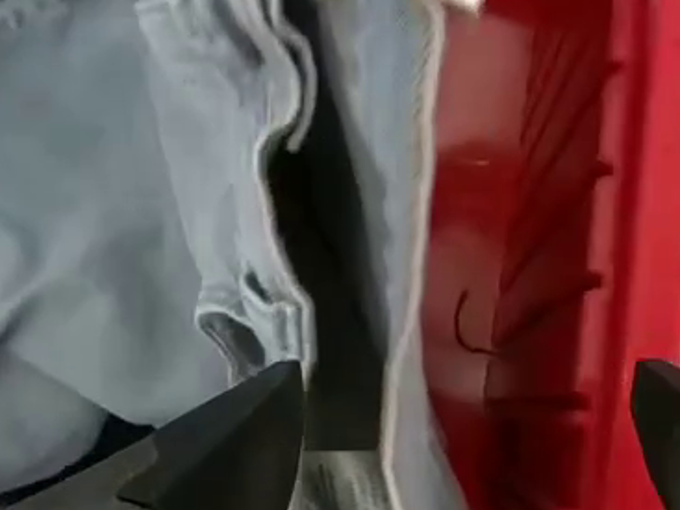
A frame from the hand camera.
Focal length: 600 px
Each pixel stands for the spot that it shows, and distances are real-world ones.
The direct distance between point x=625, y=377 and point x=673, y=21 works out to 0.10m.
Going straight from point x=273, y=477 to point x=675, y=293 covers 0.12m.
In camera coordinates, point x=625, y=377 has a depth of 0.14m.
The vector from point x=651, y=199 to point x=171, y=483 has a length of 0.14m.
The distance from the camera to point x=673, y=21 is 0.16m.
Along the camera's viewing axis, point x=171, y=483 is 0.06m out.
The depth of point x=651, y=184 is 0.15m.
